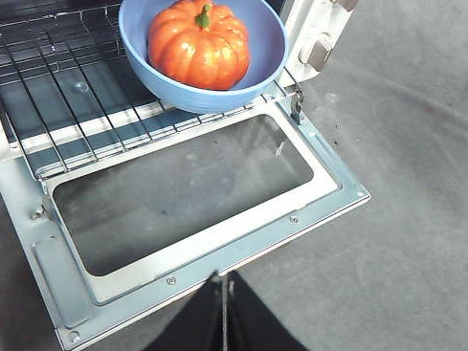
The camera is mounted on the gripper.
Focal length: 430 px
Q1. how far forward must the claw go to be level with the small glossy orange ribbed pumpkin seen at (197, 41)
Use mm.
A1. 247 millimetres more.

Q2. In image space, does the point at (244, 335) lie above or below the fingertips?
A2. The point at (244, 335) appears below the fingertips in the photo.

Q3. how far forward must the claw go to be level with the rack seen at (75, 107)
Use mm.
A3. 310 millimetres more.

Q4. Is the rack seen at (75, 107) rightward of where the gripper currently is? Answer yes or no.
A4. no

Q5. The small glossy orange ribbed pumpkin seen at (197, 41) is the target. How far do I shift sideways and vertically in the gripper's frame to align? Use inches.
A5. You'd move 0.9 inches to the left and 2.1 inches up.

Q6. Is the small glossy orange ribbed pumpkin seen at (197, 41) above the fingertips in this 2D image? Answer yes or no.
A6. Yes.

